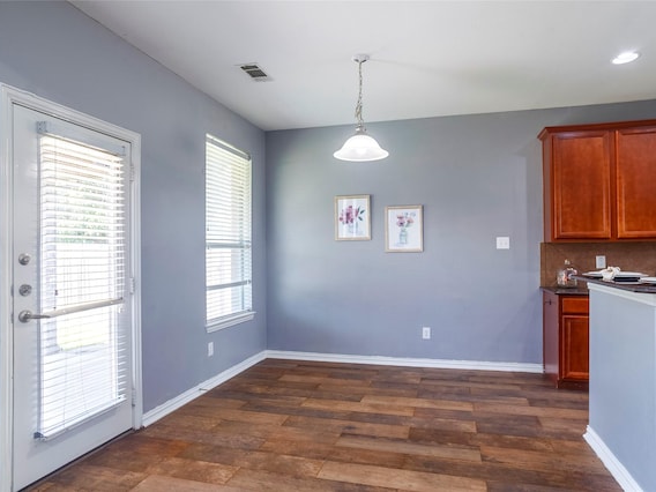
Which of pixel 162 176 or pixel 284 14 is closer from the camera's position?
pixel 284 14

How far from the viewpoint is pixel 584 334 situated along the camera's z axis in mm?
3285

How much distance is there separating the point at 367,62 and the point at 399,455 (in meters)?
2.72

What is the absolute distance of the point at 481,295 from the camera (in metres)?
4.03

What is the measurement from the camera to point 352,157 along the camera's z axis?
2.83m

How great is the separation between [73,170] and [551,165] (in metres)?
3.81

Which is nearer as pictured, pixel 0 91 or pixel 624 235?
pixel 0 91

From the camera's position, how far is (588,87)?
3324mm

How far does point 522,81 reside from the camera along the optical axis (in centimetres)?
322

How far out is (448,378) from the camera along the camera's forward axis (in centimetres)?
375

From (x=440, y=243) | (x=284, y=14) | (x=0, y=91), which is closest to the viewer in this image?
(x=0, y=91)

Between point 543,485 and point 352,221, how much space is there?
296 centimetres

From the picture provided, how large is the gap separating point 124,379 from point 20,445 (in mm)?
671

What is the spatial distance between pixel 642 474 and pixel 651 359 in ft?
1.86

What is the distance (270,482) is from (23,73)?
2507 mm

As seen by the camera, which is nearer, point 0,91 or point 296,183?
point 0,91

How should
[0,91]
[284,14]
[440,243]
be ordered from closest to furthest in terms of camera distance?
1. [0,91]
2. [284,14]
3. [440,243]

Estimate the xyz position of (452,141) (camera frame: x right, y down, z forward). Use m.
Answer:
(1.32, -1.11, 4.10)

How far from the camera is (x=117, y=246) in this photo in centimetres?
262

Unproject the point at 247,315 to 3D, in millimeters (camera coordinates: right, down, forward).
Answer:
(-861, 753, 4233)

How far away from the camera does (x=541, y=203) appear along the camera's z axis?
12.7 ft

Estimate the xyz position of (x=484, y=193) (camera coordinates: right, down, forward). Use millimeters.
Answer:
(1644, -551, 4029)

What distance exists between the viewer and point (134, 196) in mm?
2742
